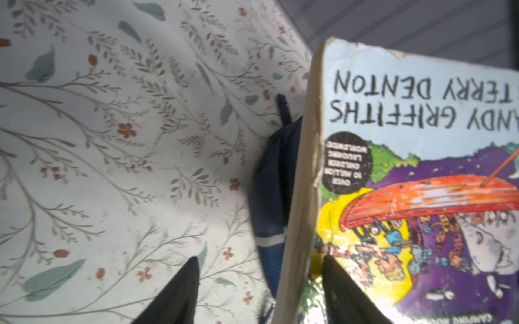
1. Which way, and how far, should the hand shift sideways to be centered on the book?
right 0.078m
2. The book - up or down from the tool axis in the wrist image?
up
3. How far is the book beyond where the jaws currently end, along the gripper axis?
0.015m
